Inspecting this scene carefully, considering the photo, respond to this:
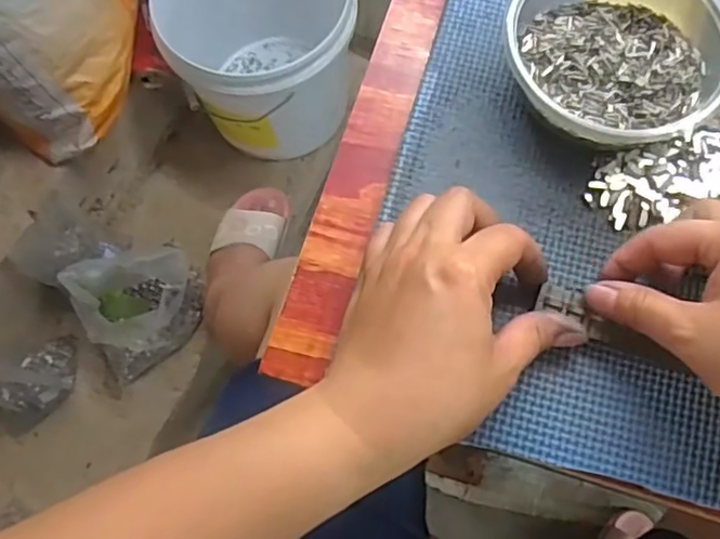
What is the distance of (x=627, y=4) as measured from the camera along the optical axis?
14.30 inches

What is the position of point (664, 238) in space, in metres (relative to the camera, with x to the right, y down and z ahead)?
(0.135, -0.014, 0.288)

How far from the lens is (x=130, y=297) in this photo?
3.222 ft

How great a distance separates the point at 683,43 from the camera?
1.133 ft

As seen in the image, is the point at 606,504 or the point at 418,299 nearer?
the point at 418,299

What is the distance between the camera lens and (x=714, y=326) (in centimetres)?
25.7

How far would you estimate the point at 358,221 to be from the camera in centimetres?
35.4

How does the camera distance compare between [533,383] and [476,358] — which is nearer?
[476,358]

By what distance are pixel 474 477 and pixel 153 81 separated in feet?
2.530

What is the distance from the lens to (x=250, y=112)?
899 mm

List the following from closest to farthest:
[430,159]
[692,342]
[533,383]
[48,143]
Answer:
[692,342] < [533,383] < [430,159] < [48,143]

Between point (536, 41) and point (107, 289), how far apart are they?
31.01 inches

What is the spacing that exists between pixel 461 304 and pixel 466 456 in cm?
81.9

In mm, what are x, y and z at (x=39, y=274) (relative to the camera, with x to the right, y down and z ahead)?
(-465, 7, 954)

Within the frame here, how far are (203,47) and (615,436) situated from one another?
93.7 centimetres

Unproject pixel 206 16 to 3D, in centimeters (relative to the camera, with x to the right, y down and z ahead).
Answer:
(-24.1, -39.6, 101.4)

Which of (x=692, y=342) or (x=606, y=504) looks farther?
(x=606, y=504)

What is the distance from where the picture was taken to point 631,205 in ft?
1.122

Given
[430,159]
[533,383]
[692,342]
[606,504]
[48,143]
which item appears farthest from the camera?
[606,504]

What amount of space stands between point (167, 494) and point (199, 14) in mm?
902

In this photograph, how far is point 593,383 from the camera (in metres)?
0.318

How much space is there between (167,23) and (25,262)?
401 millimetres

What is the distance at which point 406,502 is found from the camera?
47.9 centimetres
